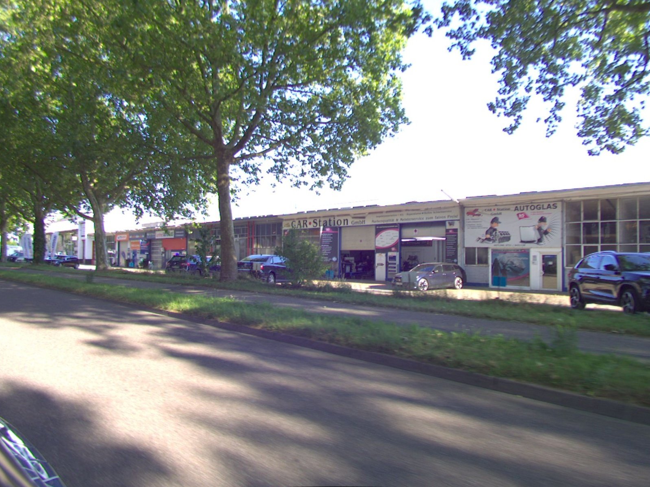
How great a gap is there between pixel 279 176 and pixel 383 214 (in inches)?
376

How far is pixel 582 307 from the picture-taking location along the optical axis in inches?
317

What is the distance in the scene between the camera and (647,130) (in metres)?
12.2

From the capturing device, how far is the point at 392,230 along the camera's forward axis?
28.7m

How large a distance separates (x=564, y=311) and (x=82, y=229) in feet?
263

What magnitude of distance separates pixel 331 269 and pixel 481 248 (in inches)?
547

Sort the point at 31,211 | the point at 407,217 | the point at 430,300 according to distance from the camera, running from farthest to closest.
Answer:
the point at 31,211
the point at 407,217
the point at 430,300

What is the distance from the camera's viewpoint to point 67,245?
79.6m

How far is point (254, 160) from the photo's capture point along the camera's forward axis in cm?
2222

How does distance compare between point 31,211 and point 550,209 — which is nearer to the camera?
point 550,209

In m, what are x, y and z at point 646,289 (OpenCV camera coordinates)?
(6.99, 0.97, 8.58)

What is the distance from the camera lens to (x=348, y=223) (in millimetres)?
31577

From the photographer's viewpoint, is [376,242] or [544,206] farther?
[376,242]

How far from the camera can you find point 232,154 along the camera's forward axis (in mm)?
17360

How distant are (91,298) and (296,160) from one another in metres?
11.8

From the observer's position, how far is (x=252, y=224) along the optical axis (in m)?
39.3

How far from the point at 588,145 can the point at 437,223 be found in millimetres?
13952

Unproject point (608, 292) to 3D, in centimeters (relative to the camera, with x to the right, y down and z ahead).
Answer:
(713, 120, 994)

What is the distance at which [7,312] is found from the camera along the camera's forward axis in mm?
8820

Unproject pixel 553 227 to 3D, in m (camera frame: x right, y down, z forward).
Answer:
(12.37, -0.82, 21.53)

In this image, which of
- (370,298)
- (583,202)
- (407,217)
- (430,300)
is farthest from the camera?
(407,217)

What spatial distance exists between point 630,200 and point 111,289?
25.0m

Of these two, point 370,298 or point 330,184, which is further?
point 330,184
